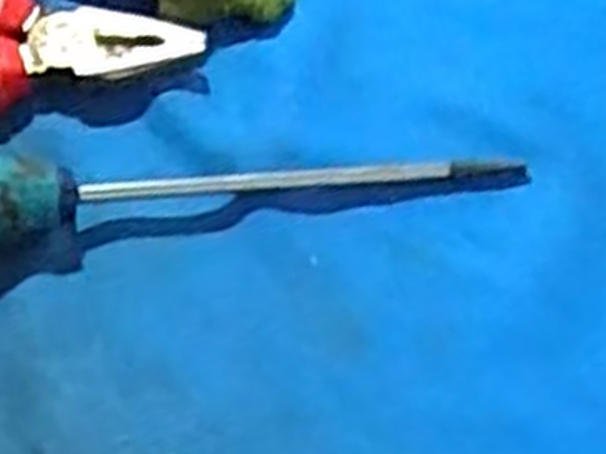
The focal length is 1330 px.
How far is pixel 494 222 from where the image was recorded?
16.78 inches

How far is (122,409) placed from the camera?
377 millimetres

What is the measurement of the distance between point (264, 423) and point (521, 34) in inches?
6.83

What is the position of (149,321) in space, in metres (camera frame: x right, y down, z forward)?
(-0.045, 0.028, 0.392)

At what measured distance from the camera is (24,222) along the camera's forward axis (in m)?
0.385

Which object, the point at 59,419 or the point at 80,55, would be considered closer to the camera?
the point at 59,419

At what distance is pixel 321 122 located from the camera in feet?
1.435

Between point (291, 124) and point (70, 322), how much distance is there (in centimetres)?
10.0

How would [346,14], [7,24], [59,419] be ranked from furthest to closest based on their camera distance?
[346,14], [7,24], [59,419]

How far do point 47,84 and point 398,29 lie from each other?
12.6 centimetres

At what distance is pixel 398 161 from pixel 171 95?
7.6cm

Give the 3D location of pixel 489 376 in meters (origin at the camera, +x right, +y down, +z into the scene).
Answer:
(0.054, 0.044, 0.398)

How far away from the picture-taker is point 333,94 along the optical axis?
0.446 meters

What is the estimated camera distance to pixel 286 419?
38.3cm

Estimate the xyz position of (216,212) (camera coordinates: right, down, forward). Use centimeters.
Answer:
(-2.7, -0.4, 41.3)

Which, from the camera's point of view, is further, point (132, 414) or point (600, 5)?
point (600, 5)

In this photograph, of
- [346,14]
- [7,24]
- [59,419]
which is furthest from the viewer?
[346,14]

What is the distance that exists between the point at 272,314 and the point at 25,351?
74 mm

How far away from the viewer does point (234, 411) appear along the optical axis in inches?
15.03

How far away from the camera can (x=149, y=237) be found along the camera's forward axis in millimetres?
408

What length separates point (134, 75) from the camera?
0.424 meters

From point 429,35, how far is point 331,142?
60mm
